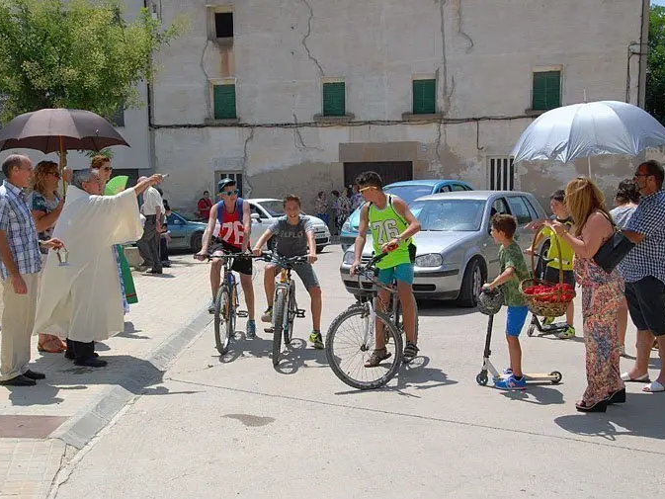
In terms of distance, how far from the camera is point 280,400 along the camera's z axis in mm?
6097

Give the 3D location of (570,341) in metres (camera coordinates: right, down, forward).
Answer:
(2.71, 1.04, 8.39)

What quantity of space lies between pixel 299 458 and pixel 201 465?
63 centimetres

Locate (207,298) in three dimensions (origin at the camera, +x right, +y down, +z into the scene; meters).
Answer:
(-1.95, 0.77, 11.46)

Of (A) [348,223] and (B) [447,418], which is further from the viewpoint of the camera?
(A) [348,223]

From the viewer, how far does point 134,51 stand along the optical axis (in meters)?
18.6

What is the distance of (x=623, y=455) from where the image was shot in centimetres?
474

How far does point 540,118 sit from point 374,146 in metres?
18.4

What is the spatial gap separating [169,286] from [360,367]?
7.04 meters

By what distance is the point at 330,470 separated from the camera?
178 inches

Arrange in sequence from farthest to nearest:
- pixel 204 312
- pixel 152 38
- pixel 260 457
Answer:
pixel 152 38 → pixel 204 312 → pixel 260 457

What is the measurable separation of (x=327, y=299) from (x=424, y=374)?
4662mm

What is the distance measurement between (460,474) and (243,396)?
2351mm

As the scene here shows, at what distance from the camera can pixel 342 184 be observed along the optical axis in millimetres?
26719

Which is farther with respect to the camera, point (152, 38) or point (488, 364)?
point (152, 38)

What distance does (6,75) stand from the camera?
17427mm

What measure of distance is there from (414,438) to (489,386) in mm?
1556

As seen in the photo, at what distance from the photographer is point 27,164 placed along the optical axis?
241 inches

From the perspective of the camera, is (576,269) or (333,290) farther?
(333,290)

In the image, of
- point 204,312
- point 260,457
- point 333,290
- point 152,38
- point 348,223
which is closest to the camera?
point 260,457

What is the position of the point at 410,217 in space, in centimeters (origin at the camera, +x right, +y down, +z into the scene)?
(74, -30, 695)

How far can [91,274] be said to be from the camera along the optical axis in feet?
22.9

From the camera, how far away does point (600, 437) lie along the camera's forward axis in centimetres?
509
